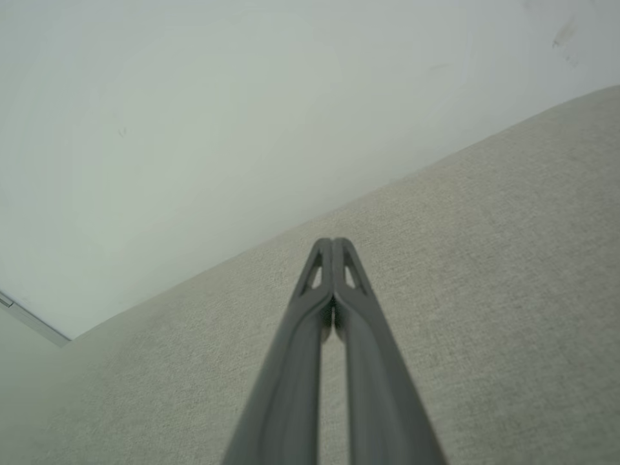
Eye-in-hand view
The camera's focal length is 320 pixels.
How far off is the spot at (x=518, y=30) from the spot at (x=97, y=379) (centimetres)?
78.8
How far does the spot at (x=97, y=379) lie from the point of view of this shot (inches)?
16.1
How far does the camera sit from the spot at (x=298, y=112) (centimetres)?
55.9
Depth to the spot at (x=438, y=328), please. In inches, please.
8.1
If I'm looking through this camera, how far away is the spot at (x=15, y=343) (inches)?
33.9
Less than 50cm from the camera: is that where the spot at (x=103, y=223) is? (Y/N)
N
